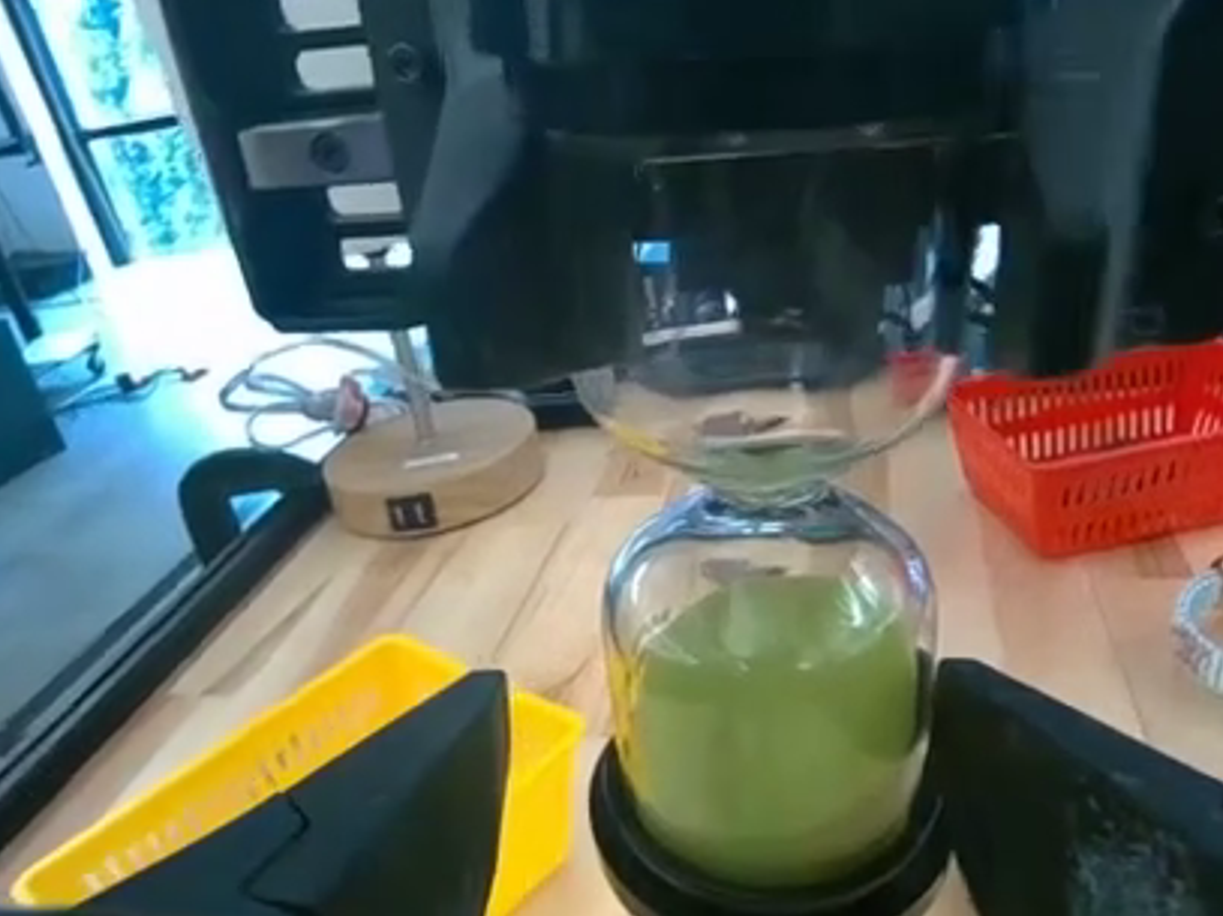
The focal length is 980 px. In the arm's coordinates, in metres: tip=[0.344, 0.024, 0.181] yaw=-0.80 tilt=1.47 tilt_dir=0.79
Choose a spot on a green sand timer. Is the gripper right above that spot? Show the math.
Green sand timer: at (785, 370)
Going straight down, the gripper lands at: (730, 704)
Gap right in the image ≈ 0.009 m
Gap up in the image ≈ -0.007 m, after correcting for the viewing angle (in raw pixels, the point is above the landing spot)
Image right, in the arm's axes = (cos(yaw), sin(yaw)) = (cos(-0.80), sin(-0.80)) = (0.697, -0.717)
Image up, in the arm's axes = (-sin(yaw), cos(yaw)) = (0.717, 0.697)
Move = gap right · image right + gap up · image up = 0.009 · (0.697, -0.717) + (-0.007) · (0.717, 0.697) = (0.001, -0.011) m
Goal = tip + move = (0.344, 0.024) + (0.001, -0.011) = (0.345, 0.013) m
Length of the move = √(0.001² + (-0.011)²) = 0.011 m
Lined up (within 0.02 m)? 0.011 < 0.02, so yes
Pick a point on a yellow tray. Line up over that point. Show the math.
Yellow tray: at (398, 671)
Going straight down, the gripper lands at: (730, 704)
Gap right in the image ≈ -0.129 m
Gap up in the image ≈ 0.230 m
Image right, in the arm's axes = (cos(yaw), sin(yaw)) = (cos(-0.80), sin(-0.80)) = (0.697, -0.717)
Image up, in the arm's axes = (-sin(yaw), cos(yaw)) = (0.717, 0.697)
Move = gap right · image right + gap up · image up = -0.129 · (0.697, -0.717) + 0.230 · (0.717, 0.697) = (0.075, 0.253) m
Goal = tip + move = (0.344, 0.024) + (0.075, 0.253) = (0.419, 0.277) m
Length of the move = √(0.075² + 0.253²) = 0.264 m
Lined up before the move (within 0.02 m)? 0.264 ≥ 0.02, so no
